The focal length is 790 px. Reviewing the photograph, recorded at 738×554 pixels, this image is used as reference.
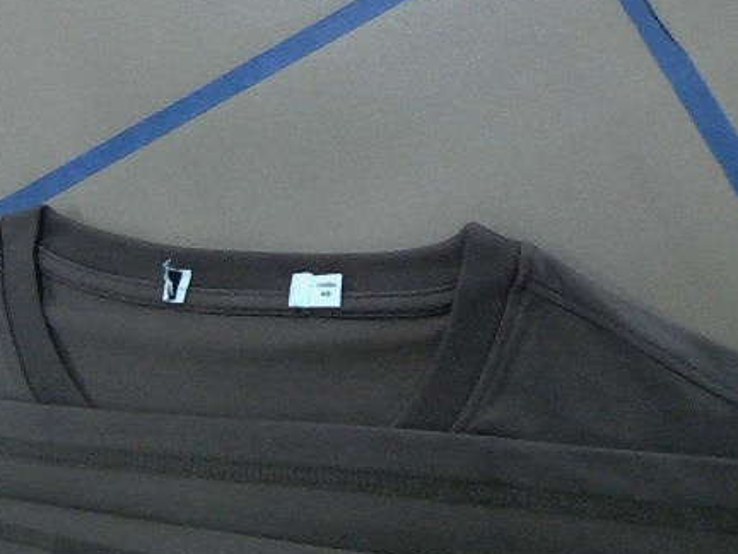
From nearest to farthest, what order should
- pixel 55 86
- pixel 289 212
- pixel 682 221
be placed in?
pixel 682 221 → pixel 289 212 → pixel 55 86

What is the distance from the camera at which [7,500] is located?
0.917 ft

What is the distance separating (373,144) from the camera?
0.289 meters

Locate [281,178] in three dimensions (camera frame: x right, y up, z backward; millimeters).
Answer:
(-33, 37, -294)

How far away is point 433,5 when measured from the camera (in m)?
0.290

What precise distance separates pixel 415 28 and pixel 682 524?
188 millimetres

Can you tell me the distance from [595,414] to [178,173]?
0.174 meters

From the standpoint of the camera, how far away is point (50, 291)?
0.301m

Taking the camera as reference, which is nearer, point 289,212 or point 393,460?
point 393,460

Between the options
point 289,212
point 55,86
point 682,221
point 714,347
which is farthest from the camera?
point 55,86

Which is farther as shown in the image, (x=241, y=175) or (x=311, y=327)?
(x=241, y=175)

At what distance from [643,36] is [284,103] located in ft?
0.430

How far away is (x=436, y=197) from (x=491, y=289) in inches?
1.73

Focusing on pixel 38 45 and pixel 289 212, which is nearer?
pixel 289 212

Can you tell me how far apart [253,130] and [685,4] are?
0.527ft

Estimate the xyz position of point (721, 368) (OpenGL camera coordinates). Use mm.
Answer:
(105, -27, -241)

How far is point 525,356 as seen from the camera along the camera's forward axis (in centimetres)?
25.3

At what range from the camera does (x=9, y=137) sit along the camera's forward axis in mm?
319

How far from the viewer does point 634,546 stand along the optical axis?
0.238 m

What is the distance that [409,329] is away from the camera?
0.265 meters

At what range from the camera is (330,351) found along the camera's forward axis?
0.887ft

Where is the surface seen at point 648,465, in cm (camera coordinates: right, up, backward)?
(8.2, -5.5, -23.8)

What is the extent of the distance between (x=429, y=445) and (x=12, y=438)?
150 millimetres
